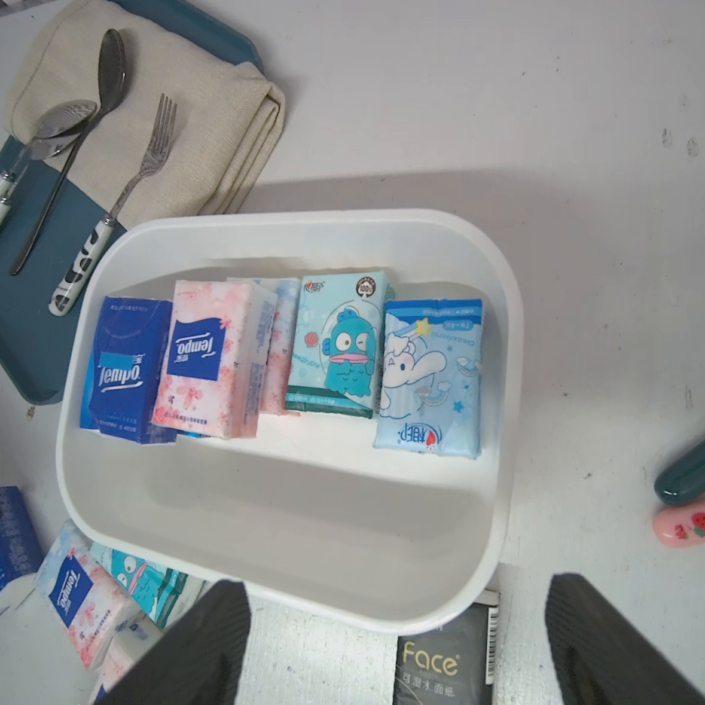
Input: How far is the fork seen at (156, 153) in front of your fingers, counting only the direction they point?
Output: 10.3 inches along the approach axis.
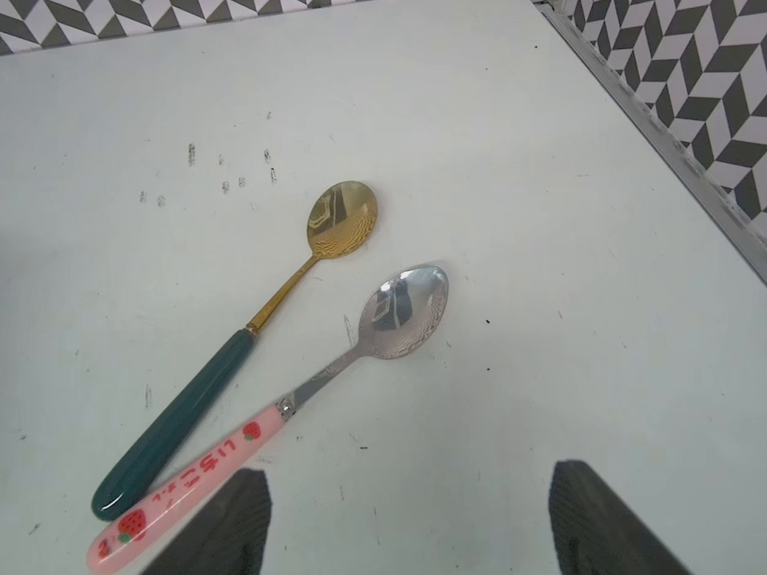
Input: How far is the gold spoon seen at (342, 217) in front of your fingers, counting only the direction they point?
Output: 6.4 inches along the approach axis.
